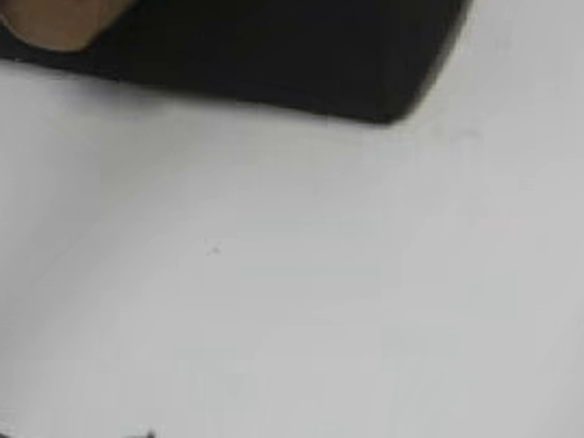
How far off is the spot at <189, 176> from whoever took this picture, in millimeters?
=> 439
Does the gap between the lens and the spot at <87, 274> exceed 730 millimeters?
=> no
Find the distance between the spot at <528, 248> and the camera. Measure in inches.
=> 15.5
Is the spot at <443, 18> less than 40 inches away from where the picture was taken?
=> yes
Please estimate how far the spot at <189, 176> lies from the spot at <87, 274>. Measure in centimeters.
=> 5.6
